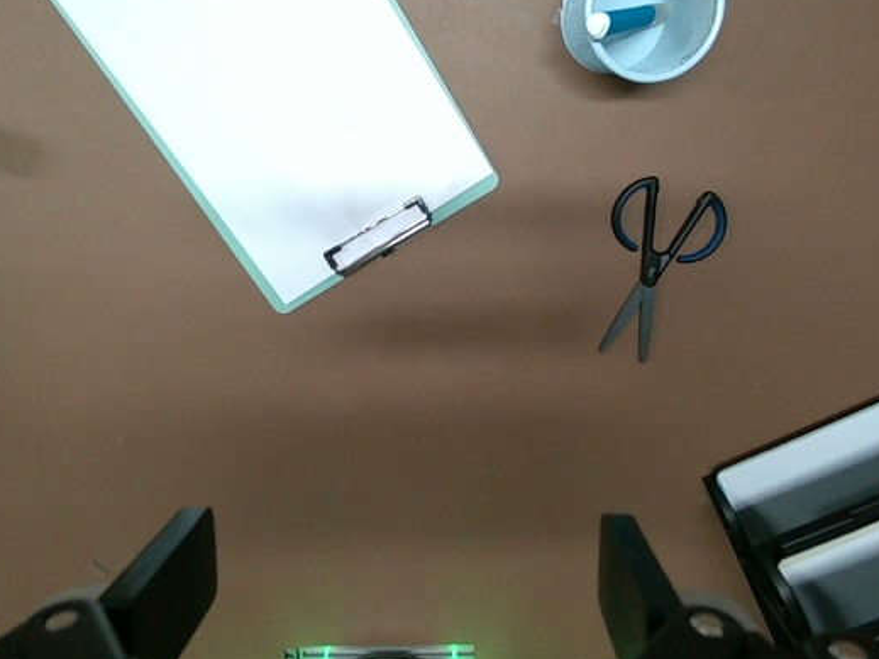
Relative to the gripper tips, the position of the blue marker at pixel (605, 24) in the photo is higher.
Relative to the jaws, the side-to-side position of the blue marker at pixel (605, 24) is 11.0cm to the right.
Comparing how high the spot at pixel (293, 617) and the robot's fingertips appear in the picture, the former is lower.
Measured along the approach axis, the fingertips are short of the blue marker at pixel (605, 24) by 28.2cm.
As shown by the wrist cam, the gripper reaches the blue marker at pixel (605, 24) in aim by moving up.
